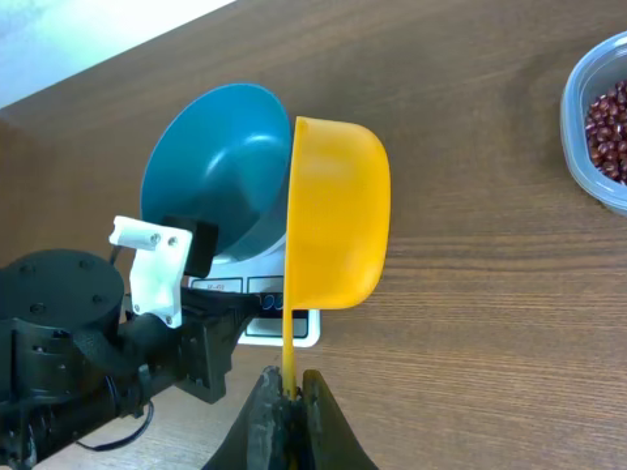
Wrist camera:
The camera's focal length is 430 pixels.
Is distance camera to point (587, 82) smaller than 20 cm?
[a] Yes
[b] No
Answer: b
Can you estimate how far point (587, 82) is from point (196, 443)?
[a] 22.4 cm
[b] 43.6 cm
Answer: b
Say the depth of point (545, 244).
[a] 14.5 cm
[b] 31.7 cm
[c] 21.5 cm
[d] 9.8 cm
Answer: b
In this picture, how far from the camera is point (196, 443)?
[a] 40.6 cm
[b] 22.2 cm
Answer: a
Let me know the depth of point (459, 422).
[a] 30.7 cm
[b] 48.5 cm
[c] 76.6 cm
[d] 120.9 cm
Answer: a
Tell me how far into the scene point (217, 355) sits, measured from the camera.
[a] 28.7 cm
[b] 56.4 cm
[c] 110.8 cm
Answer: a
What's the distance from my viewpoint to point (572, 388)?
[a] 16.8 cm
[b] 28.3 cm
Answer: b
